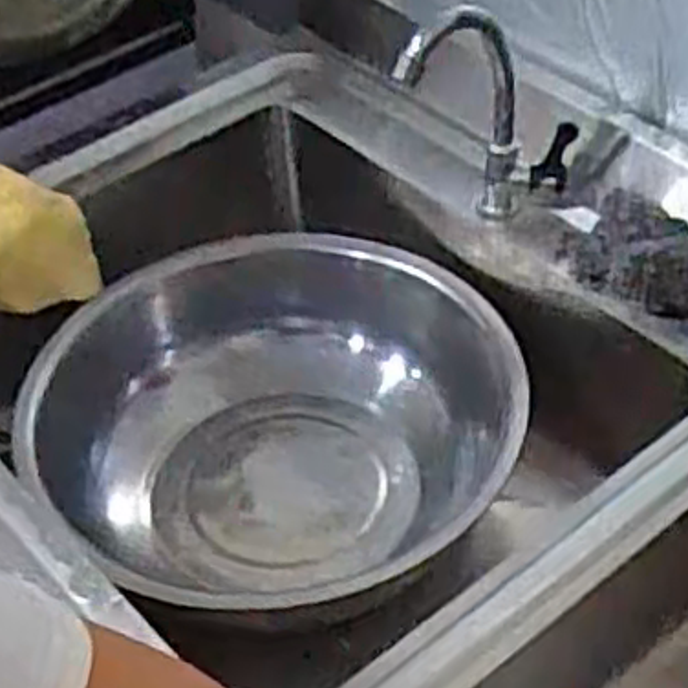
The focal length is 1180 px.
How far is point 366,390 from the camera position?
3.415 ft

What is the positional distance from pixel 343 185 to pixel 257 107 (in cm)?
12.6

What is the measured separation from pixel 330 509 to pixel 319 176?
0.974 feet

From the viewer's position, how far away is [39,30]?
1.064 m

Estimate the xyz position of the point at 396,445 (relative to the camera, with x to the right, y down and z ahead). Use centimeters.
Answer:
(4.5, 8.9, 101.3)

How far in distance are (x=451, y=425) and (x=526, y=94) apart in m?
0.288

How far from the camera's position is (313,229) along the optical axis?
1.063 m

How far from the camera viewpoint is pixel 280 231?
106.6 centimetres

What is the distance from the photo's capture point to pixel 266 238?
1.070 m

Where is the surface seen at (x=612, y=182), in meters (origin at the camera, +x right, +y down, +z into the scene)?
(0.216, -0.128, 0.962)

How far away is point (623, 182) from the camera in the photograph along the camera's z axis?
3.142 feet

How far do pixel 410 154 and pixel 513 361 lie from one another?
0.690ft

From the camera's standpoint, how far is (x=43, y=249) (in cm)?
99.6

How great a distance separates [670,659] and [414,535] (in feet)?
0.720

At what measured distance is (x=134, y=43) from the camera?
1.188 metres

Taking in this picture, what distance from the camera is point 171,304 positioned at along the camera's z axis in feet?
3.221

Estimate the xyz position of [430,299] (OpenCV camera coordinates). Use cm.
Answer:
(7.5, -3.7, 101.5)
